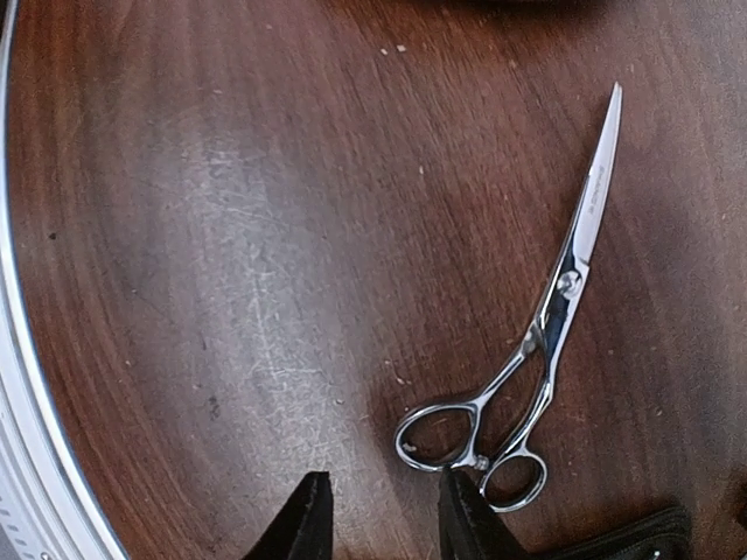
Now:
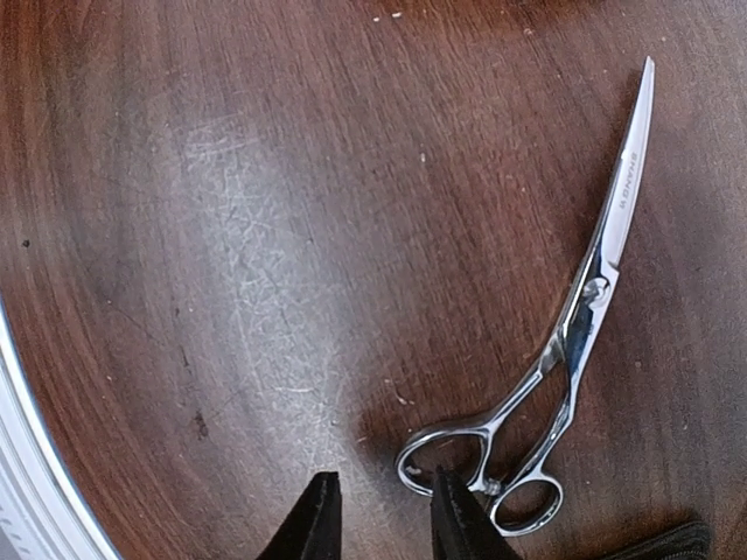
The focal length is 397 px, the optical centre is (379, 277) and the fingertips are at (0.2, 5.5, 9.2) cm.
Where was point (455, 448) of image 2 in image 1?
[447, 426]
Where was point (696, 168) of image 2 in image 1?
[659, 180]
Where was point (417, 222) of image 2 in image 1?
[415, 223]
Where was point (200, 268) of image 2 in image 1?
[223, 261]
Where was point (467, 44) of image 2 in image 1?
[460, 75]
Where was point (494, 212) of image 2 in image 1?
[481, 216]
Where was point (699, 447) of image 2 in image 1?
[674, 432]
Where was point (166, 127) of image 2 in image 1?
[197, 136]
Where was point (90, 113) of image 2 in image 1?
[124, 120]
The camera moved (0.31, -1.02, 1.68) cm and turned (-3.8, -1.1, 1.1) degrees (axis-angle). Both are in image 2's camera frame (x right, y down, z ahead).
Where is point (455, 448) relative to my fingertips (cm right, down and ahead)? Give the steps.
In image 1: (447, 426)
Lens distortion: too large to triangulate
Depth by eye ~ 10.6 cm
Right of the camera ~ 2.2 cm
Down from the camera ~ 4.9 cm
From the fingertips = (right, down, depth) - fingertips = (2.2, 4.9, 10.6) - (0.2, 5.5, 9.2) = (2.0, -0.6, 1.4) cm
If I closed now, would that point be between the fingertips? maybe
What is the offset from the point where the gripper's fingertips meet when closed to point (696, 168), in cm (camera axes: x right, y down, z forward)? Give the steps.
In image 1: (659, 180)
Lens distortion: too large to triangulate
Depth by eye ~ 9.1 cm
Right of the camera ~ 9.7 cm
Down from the camera ~ -3.3 cm
From the fingertips = (right, down, depth) - fingertips = (9.7, -3.3, 9.1) - (0.2, 5.5, 9.2) = (9.5, -8.8, -0.1) cm
If I closed now, would that point be between the fingertips? no
